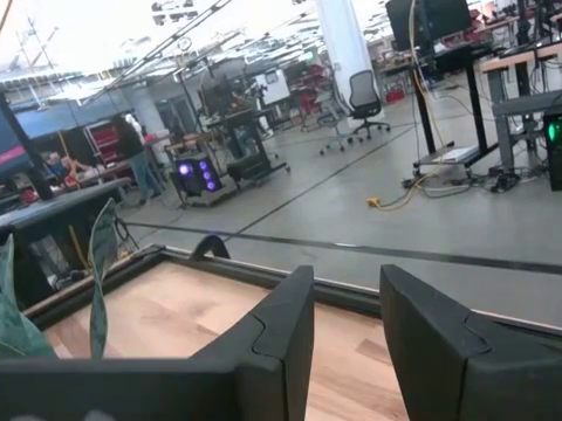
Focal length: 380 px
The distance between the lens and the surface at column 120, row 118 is 5.11 metres.
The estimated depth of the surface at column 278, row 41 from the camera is 5.67 metres.
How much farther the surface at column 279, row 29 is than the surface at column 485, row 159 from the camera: 2.49 metres.
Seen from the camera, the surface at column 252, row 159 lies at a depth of 5.48 metres.
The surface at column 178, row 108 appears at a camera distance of 5.40 metres.
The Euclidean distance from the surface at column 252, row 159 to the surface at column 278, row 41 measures 1.84 metres.
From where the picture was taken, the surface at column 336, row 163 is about 5.01 metres away.
